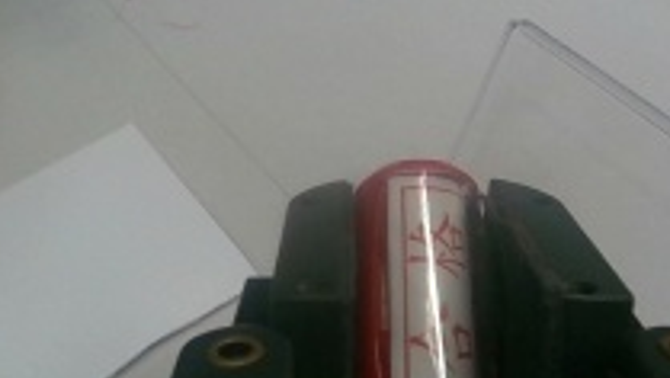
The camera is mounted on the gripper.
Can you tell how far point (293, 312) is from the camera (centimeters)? Roughly 7.3 cm.
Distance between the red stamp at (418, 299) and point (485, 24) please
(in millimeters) approx 269 mm
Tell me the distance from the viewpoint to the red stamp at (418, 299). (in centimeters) Estimated at 8.6 cm.
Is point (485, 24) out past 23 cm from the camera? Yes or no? yes
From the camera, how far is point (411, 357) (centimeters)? I'd estimate 8.2 cm.
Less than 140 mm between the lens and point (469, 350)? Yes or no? yes
